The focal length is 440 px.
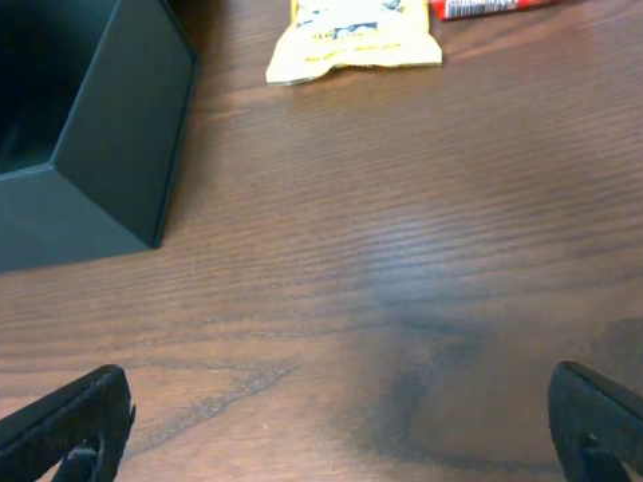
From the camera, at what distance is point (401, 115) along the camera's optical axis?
0.26m

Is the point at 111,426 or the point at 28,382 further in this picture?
the point at 28,382

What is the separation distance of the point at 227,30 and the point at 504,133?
24.5 cm

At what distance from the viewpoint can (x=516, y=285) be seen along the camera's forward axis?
0.621 feet

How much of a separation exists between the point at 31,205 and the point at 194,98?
14.7 cm

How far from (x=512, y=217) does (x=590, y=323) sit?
58 millimetres

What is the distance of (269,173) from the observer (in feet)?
0.86

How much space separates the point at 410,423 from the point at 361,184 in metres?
0.13

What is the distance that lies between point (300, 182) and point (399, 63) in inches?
3.91

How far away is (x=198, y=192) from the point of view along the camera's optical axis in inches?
10.68

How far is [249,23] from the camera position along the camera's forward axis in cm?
35.3

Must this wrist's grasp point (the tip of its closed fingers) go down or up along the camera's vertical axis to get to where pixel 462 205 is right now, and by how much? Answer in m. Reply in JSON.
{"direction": "up", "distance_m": 0.052}

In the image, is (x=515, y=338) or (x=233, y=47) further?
(x=233, y=47)

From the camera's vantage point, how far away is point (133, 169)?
0.25 m

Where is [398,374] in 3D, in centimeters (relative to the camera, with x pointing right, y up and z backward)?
(3.3, -5.7, -18.5)

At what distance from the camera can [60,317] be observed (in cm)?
25.0

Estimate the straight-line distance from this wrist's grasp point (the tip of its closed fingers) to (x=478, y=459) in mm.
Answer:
99

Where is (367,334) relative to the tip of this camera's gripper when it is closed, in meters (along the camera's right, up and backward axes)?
(0.019, -0.008, -0.102)

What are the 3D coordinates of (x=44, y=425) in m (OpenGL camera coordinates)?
(-0.044, -0.029, -0.070)

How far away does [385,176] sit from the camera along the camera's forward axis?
239 mm

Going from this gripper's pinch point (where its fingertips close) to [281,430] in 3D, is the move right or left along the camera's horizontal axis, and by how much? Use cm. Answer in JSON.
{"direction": "left", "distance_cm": 1.9}

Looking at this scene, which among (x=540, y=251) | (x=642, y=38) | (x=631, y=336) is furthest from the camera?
(x=642, y=38)

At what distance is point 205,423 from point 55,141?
0.26 m

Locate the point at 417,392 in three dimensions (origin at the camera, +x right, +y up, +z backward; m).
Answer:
(0.040, -0.063, -0.178)

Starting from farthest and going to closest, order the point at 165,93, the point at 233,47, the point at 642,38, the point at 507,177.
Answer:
the point at 233,47 → the point at 165,93 → the point at 642,38 → the point at 507,177

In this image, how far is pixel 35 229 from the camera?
0.23 m
